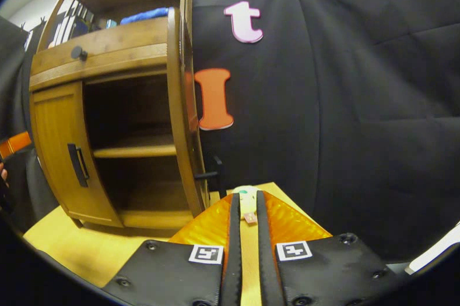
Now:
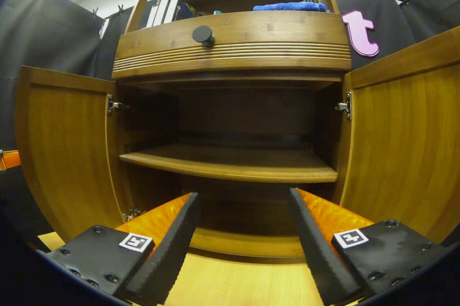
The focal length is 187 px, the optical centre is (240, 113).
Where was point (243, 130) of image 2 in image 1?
[141, 129]
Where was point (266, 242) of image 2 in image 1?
hidden
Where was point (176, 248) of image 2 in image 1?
on the gripper
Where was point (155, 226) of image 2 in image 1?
on the gripper
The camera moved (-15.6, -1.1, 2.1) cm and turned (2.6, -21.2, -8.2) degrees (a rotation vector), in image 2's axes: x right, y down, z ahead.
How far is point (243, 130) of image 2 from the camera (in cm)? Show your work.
Same point in image 1: (141, 129)
Lens distortion: too large to triangulate
Depth: about 80.0 cm
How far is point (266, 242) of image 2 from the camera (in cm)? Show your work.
Same point in image 1: hidden, so can't triangulate
Depth: about 46.9 cm
